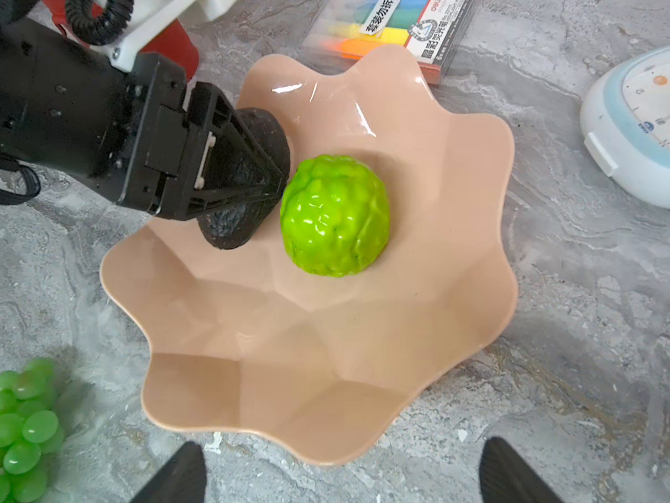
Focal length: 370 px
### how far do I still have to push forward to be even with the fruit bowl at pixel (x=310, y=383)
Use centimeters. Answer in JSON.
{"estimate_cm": 9.6}

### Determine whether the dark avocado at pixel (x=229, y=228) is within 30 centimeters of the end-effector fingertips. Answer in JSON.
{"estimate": true}

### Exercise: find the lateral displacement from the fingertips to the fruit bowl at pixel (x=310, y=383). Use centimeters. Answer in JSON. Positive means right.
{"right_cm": -1.3}

